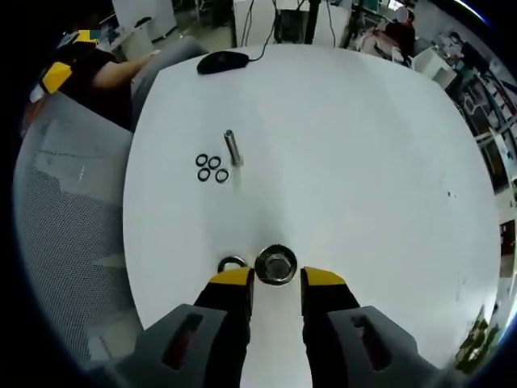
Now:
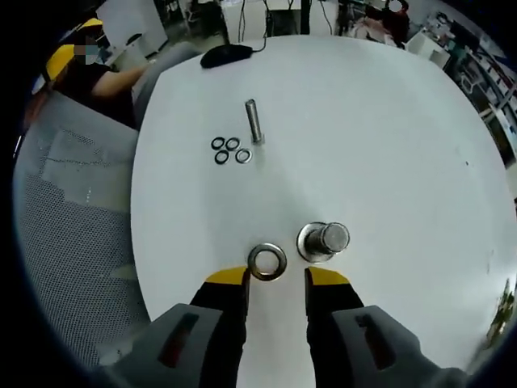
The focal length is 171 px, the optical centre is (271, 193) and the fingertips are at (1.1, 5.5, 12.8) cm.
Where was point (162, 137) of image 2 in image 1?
[154, 144]
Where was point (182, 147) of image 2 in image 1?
[171, 158]
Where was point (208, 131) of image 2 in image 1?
[195, 145]
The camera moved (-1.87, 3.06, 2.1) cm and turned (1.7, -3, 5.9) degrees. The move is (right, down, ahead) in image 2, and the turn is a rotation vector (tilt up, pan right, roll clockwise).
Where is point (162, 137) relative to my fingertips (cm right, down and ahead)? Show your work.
In image 1: (154, 144)
Lens distortion: too large to triangulate
Depth ≈ 20.4 cm
Right of the camera ≈ -16.0 cm
Down from the camera ≈ -8.1 cm
From the fingertips = (right, down, depth) - fingertips = (-16.0, -8.1, 20.4) - (1.1, 5.5, 12.8) = (-17.1, -13.6, 7.6) cm
If I closed now, would that point be between the fingertips? no
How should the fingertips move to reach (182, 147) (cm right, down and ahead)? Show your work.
In image 1: (171, 158)
Lens distortion: too large to triangulate
Depth ≈ 19.3 cm
Right of the camera ≈ -11.5 cm
Down from the camera ≈ -5.9 cm
From the fingertips = (right, down, depth) - fingertips = (-11.5, -5.9, 19.3) - (1.1, 5.5, 12.8) = (-12.6, -11.4, 6.5) cm
If I closed now, would that point be between the fingertips? no
